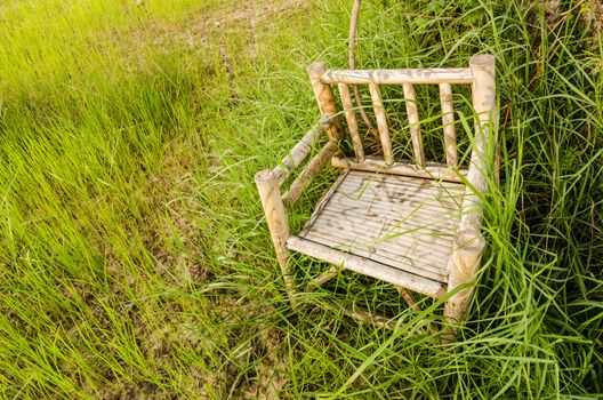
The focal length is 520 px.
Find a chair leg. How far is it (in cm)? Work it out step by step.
Position in the image: (276, 223)
Edges: (265, 169), (294, 304)
Apparent size = √((294 − 265)² + (304 − 169)²) = 138 px
Actual size ≈ 42.6 cm
Depth = focal length × actual size / apparent size = 520 × 42.6 / 138 = 160.5 cm
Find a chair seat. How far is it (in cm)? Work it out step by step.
Position in the image: (387, 228)
Edges: (291, 237), (453, 234)
Apparent size = √((453 − 291)² + (237 − 234)²) = 162 px
Actual size ≈ 52.3 cm
Depth = focal length × actual size / apparent size = 520 × 52.3 / 162 = 167.9 cm
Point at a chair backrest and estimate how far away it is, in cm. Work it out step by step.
Position in the image: (408, 82)
Edges: (319, 103), (495, 105)
Apparent size = √((495 − 319)² + (105 − 103)²) = 176 px
Actual size ≈ 54.3 cm
Depth = focal length × actual size / apparent size = 520 × 54.3 / 176 = 160.4 cm
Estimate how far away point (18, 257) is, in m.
2.223
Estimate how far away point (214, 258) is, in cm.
217.7
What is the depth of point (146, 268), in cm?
223.8
